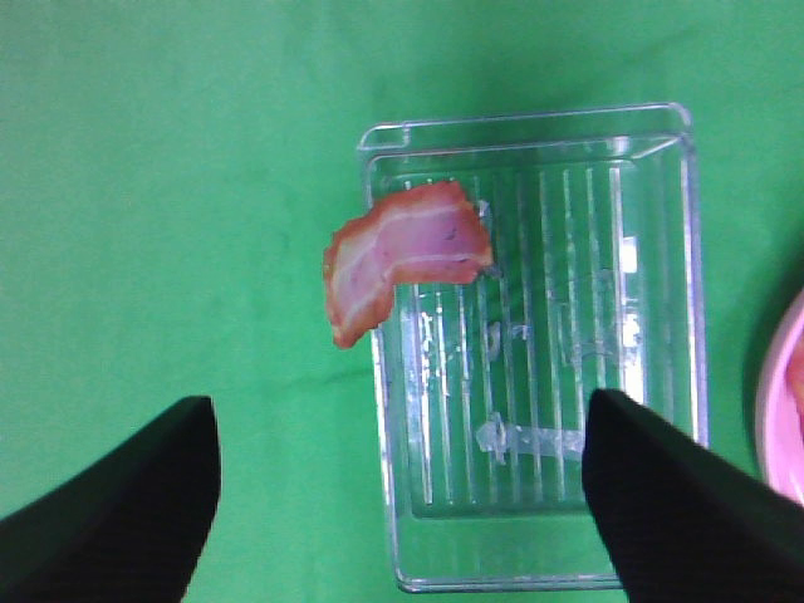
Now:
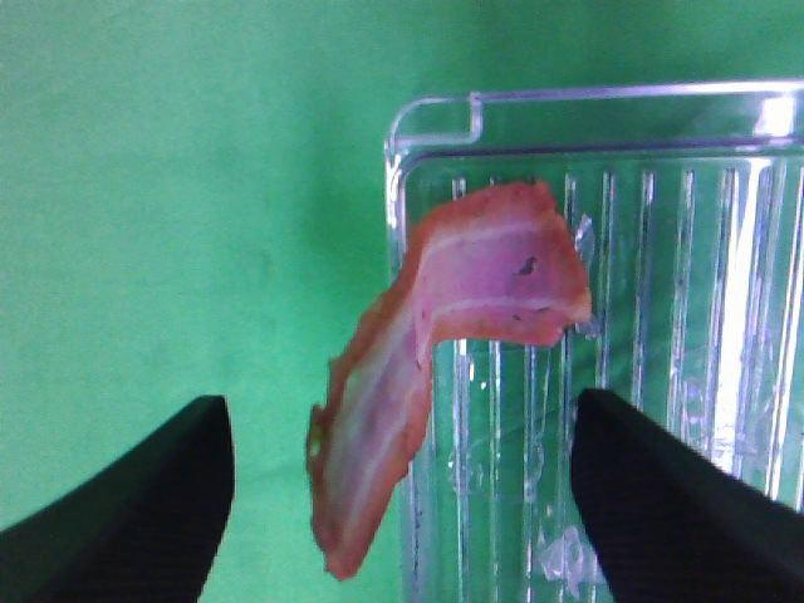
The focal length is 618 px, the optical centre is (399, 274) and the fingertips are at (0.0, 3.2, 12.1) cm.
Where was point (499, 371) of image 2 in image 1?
[440, 305]
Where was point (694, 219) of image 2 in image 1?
[551, 203]
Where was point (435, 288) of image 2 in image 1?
[394, 246]
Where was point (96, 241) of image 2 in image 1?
[173, 232]
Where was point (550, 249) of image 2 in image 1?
[465, 222]
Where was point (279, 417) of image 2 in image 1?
[295, 346]
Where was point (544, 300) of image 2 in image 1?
[463, 255]
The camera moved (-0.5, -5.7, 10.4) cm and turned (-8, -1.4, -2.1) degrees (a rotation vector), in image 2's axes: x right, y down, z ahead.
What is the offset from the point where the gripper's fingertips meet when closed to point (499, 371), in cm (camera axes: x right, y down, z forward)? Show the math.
Same point in image 1: (440, 305)
Lens distortion: small
With the camera's turn undone = (440, 305) rotated by (8, 1.4, 2.1) degrees = (456, 220)
Parallax in y = 220 - 371 = -151 px
Pixels from centre = 220 - 274 = -54 px
Depth = (focal length * move down - pixels from centre * move ahead) / parallax = (618 * (-5.7) - (-54) * 10.4) / (-151) = (-3522.6 - (-561.6)) / (-151) = -2961 / (-151) = 19.6 cm
Right of the camera = (x - centre x) * depth / focal length = (499 - 399) * 19.6 / 618 = 3.2 cm
Down from the camera = (y - centre y) * depth / focal length = (371 - 274) * 19.6 / 618 = 3.1 cm
From the fingertips = (right, down, depth) - fingertips = (3.2, 3.1, 19.6) - (0.0, 3.2, 12.1) = (3.2, -0.1, 7.5) cm
Is that point where the fingertips would close? no
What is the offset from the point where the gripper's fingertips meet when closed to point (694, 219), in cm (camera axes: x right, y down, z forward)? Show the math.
Same point in image 1: (551, 203)
Lens distortion: small
With the camera's turn undone = (551, 203) rotated by (8, 1.4, 2.1) degrees = (575, 119)
Parallax in x = 575 - 694 = -119 px
Pixels from centre = 575 - 399 = 176 px
Depth = (focal length * move right - pixels from centre * move ahead) / parallax = (618 * (-0.5) - 176 * 10.4) / (-119) = (-309 - 1830.4) / (-119) = -2139.4 / (-119) = 18.0 cm
Right of the camera = (x - centre x) * depth / focal length = (694 - 399) * 18.0 / 618 = 8.6 cm
Down from the camera = (y - centre y) * depth / focal length = (219 - 274) * 18.0 / 618 = -1.6 cm
From the fingertips = (right, down, depth) - fingertips = (8.6, -1.6, 18.0) - (0.0, 3.2, 12.1) = (8.6, -4.8, 5.9) cm
Is that point where the fingertips would close? no
